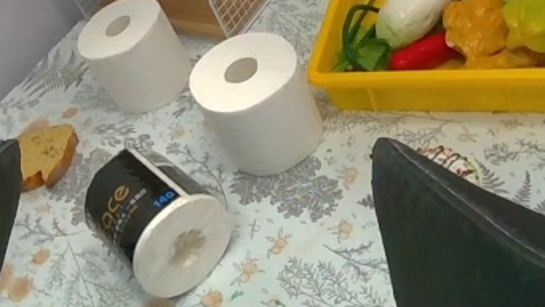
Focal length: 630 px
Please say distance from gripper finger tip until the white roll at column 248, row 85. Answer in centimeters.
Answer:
44.8 centimeters
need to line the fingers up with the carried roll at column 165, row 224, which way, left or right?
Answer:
Left
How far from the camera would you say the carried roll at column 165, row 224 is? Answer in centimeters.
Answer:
52.9 centimeters
